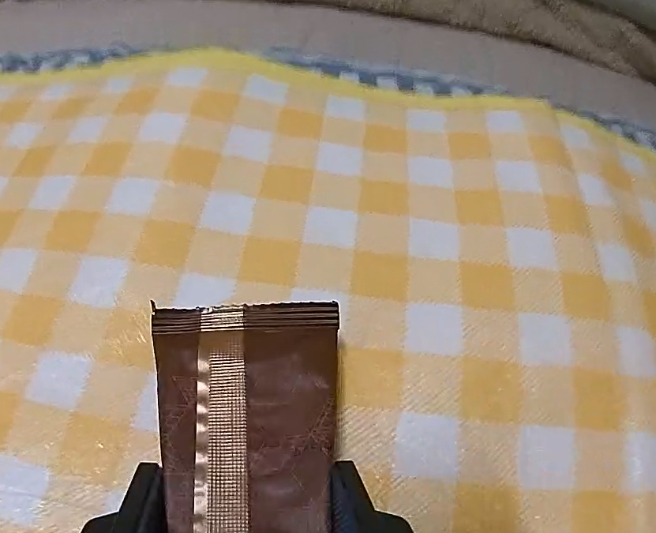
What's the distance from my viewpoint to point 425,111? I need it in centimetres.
approximately 23.4 cm
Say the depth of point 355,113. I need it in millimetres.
approximately 227 mm
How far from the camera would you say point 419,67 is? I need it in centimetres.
approximately 31.9 cm
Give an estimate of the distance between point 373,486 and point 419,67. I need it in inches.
approximately 11.2 in
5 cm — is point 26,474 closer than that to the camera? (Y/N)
N
